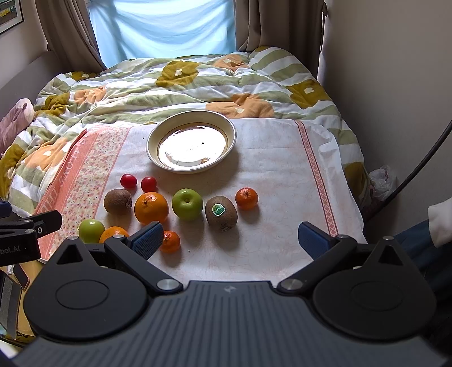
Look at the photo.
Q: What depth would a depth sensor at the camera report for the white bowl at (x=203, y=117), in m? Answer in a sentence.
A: Along the camera's viewing axis, the white bowl at (x=203, y=117) is 0.511 meters out.
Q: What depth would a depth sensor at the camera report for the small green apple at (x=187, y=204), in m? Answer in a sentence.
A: Along the camera's viewing axis, the small green apple at (x=187, y=204) is 0.329 meters out.
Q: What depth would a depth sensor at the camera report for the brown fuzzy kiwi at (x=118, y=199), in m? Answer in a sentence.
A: Along the camera's viewing axis, the brown fuzzy kiwi at (x=118, y=199) is 0.343 meters out.
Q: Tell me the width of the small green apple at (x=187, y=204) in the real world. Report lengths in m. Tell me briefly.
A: The small green apple at (x=187, y=204) is roughly 0.052 meters across.
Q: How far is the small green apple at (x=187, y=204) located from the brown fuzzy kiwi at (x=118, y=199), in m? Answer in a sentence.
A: In the real scene, the small green apple at (x=187, y=204) and the brown fuzzy kiwi at (x=118, y=199) are separated by 0.134 meters, point to point.
